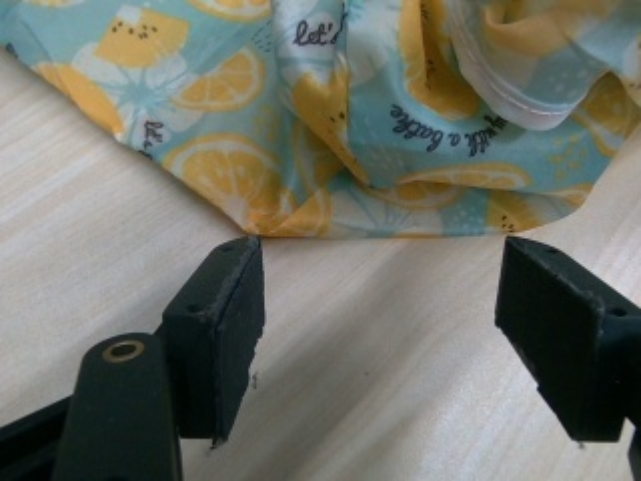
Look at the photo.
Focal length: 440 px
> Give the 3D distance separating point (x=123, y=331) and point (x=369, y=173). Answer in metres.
0.086
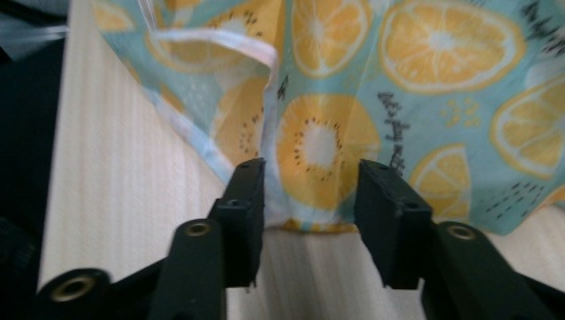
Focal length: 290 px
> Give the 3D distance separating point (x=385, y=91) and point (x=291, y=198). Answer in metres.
0.051
